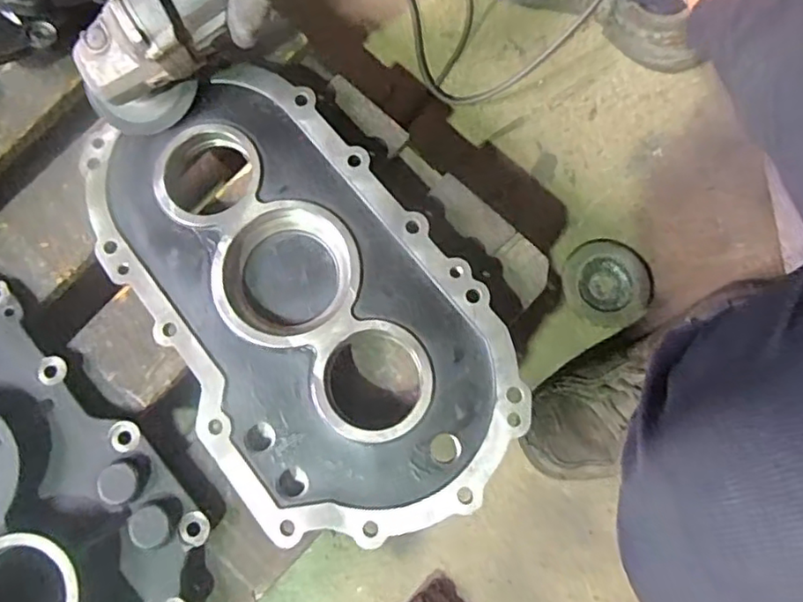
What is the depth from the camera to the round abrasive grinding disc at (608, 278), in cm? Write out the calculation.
Opposite edges: (563, 285), (654, 285)
Physical size parallel to the image plane: about 9.3 cm
Size in the image = 654 - 563 = 91 px
Focal length: about 620 px
Distance = focal length * physical size / size in the image = 620 * 9.3 / 91 = 63.4 cm
